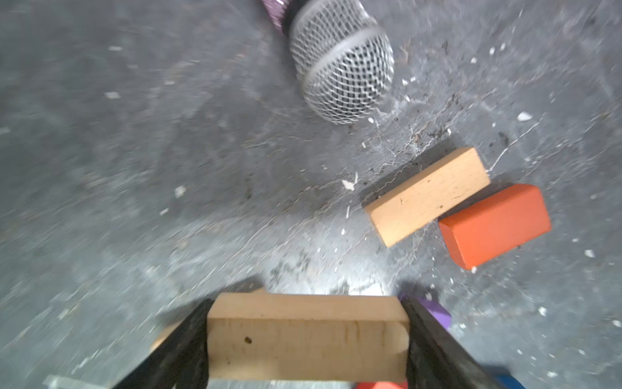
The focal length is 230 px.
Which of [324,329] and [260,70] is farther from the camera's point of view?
[260,70]

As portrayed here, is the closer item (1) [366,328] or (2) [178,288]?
(1) [366,328]

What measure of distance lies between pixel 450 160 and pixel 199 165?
6.28 inches

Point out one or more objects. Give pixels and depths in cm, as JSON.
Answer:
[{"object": "tan block", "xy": [306, 342], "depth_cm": 8.5}]

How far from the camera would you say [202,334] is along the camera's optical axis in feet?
0.292

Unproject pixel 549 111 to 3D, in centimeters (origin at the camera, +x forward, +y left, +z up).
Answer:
(15.2, -16.2, 5.3)

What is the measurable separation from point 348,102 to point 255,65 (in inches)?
2.87

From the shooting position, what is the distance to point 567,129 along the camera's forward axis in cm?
15.4

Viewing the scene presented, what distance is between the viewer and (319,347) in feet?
0.279

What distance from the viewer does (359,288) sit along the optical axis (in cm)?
16.0

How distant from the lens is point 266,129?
145 millimetres

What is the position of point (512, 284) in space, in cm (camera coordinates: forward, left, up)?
(16.5, -14.5, -6.0)

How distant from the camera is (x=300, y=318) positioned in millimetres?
84

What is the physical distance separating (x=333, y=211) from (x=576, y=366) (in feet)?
0.701

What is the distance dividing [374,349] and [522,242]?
0.427ft

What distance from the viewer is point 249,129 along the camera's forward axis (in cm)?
14.4

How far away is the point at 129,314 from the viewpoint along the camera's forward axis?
0.156 meters

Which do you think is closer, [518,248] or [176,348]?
[176,348]
